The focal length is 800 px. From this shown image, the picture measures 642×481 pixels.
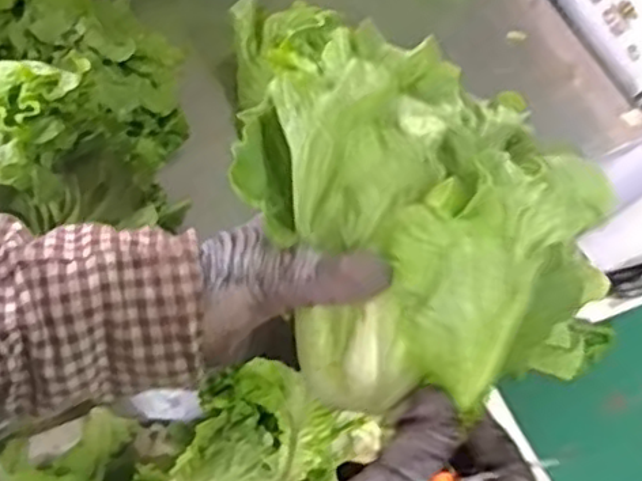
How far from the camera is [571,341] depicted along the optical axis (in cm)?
44.0

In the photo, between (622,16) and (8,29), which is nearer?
(8,29)

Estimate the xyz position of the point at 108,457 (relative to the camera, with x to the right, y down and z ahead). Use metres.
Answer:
(-0.281, 0.288, 1.038)

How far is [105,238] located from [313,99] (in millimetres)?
120

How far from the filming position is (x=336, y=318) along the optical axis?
1.304 ft

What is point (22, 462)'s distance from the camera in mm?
966

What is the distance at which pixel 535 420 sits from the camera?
66.86 inches

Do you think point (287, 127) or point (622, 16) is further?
point (622, 16)

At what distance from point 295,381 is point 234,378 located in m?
0.07

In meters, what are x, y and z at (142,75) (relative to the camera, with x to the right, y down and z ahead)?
(-0.147, -0.137, 0.642)

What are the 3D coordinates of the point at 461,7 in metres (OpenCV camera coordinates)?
(0.139, -0.241, 0.860)

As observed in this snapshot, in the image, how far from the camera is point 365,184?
1.304 ft

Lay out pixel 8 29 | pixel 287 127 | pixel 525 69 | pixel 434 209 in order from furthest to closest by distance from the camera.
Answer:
pixel 525 69 → pixel 8 29 → pixel 287 127 → pixel 434 209

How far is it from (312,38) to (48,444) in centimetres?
74.3

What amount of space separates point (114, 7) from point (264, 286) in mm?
398

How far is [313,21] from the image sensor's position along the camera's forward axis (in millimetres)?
436

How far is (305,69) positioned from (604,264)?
71.1 cm

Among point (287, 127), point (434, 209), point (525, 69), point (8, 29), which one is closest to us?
point (434, 209)

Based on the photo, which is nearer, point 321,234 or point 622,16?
point 321,234

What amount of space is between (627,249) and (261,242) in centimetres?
70.3

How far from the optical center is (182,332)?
1.220 ft

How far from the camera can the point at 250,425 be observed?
3.009ft

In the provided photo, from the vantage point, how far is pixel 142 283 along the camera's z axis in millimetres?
374
